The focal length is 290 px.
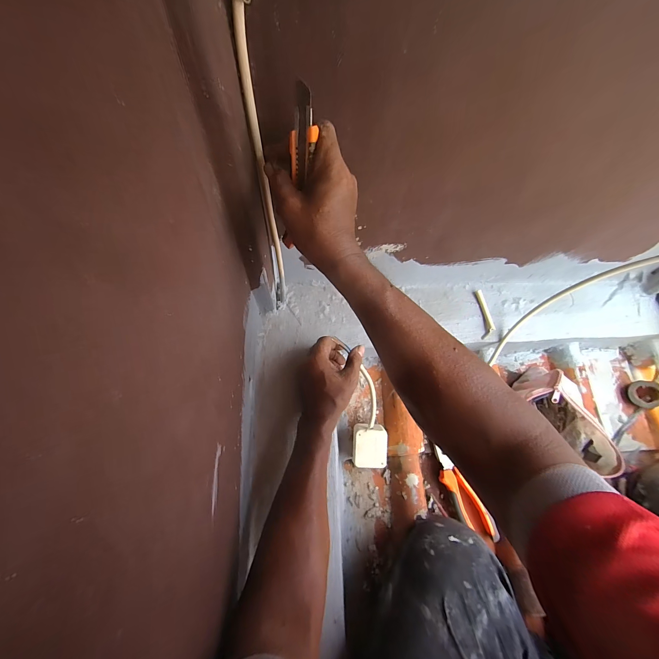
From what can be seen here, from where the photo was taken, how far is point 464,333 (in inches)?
22.42

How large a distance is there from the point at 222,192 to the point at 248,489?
390 mm

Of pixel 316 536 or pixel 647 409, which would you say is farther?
pixel 647 409

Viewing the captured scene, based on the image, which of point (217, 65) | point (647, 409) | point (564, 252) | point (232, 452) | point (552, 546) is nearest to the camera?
point (552, 546)

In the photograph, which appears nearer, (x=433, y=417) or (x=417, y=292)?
(x=433, y=417)

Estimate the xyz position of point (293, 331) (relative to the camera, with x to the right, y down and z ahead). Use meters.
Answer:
(-0.066, 0.003, 0.531)

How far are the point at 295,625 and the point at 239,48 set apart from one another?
554 millimetres

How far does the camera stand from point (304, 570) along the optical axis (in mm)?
323

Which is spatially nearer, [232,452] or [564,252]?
[232,452]

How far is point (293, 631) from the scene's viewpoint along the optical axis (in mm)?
292

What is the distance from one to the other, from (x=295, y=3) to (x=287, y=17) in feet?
0.036

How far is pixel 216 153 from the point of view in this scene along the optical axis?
0.913 feet

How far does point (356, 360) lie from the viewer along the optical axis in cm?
46.1

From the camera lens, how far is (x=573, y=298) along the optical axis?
0.599m

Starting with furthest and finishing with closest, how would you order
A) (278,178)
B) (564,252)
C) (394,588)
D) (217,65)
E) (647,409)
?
(647,409) → (564,252) → (394,588) → (278,178) → (217,65)

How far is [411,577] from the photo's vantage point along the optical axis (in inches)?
15.55

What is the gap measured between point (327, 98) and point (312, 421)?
0.393 m

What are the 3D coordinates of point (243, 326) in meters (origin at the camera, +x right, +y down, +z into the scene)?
(-0.123, -0.004, 0.411)

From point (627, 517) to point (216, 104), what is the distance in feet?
1.401

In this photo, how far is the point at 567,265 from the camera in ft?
1.845

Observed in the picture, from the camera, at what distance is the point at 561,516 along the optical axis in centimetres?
19.6

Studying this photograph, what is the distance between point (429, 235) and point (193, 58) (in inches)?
14.73

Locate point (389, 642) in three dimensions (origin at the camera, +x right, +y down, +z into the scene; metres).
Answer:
(0.077, 0.400, 0.367)
